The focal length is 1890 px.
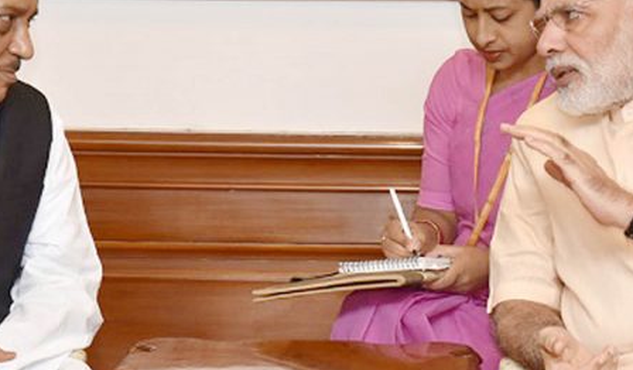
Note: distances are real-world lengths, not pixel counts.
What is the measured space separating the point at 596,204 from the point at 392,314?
83 cm

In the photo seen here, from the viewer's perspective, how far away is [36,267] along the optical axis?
12.7ft

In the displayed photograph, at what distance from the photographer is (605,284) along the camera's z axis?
3731 mm

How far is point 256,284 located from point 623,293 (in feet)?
5.24

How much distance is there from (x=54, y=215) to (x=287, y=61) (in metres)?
1.26

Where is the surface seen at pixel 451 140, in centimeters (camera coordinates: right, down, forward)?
(31, -10, 439)

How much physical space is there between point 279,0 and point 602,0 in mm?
1387

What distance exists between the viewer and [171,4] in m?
4.96

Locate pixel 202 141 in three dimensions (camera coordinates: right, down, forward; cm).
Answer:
(-30, -11, 497)

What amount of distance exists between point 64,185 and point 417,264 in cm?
77

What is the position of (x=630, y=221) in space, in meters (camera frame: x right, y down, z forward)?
(0.58, 0.07, 3.50)

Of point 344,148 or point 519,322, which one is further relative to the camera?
point 344,148

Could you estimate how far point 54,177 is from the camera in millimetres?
3887

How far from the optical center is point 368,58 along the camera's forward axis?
4977 millimetres

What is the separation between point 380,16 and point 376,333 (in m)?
1.07

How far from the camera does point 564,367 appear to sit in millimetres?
3508

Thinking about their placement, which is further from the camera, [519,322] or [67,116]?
[67,116]

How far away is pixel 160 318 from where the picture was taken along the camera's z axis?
16.8 ft

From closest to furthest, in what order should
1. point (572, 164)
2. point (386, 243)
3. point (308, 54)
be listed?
1. point (572, 164)
2. point (386, 243)
3. point (308, 54)

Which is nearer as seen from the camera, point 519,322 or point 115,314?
point 519,322

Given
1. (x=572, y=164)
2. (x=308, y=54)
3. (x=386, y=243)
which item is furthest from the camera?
(x=308, y=54)

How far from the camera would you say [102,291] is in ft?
16.8

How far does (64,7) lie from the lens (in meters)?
4.96
